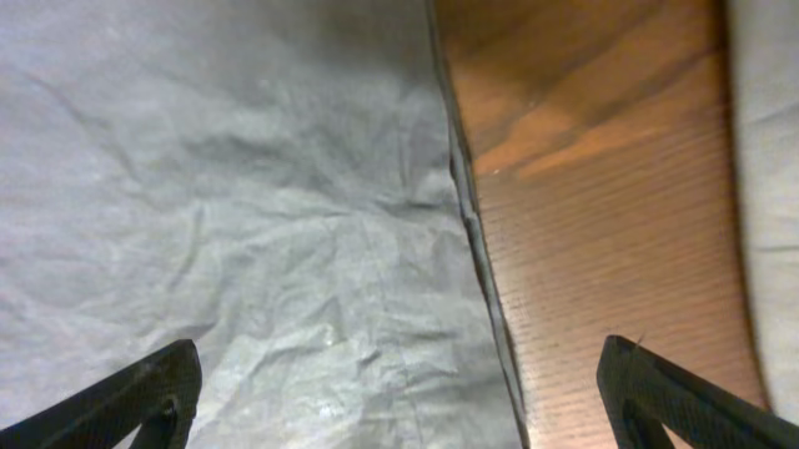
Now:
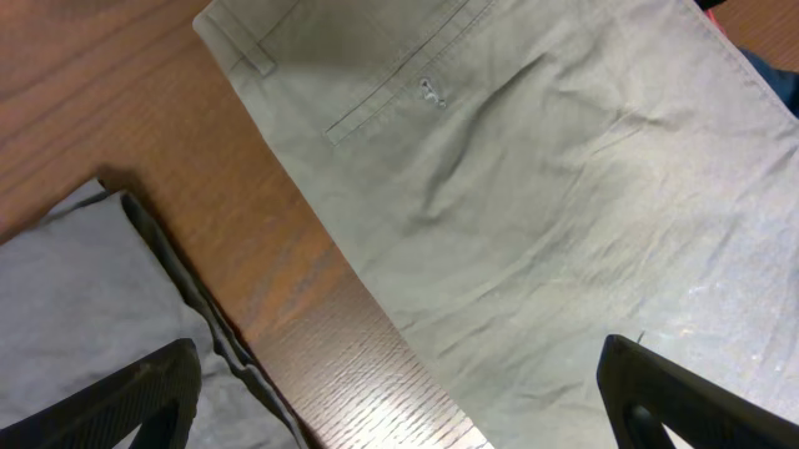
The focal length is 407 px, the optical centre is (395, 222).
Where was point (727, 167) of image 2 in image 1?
out of view
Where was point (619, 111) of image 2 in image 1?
out of view
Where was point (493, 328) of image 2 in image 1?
out of view
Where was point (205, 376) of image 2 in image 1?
[414, 205]
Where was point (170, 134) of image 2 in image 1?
out of view
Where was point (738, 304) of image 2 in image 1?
out of view
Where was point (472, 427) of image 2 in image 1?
hidden
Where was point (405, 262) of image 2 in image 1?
out of view
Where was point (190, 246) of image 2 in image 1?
out of view
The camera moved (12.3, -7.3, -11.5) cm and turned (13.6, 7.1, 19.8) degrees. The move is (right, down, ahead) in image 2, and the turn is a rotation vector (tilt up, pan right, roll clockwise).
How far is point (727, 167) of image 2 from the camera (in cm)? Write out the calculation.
Match in image 1: out of view, so can't triangulate
Depth ~ 26.2 cm
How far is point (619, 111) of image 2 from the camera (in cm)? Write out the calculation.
Match in image 1: out of view, so can't triangulate
Depth ~ 24.9 cm
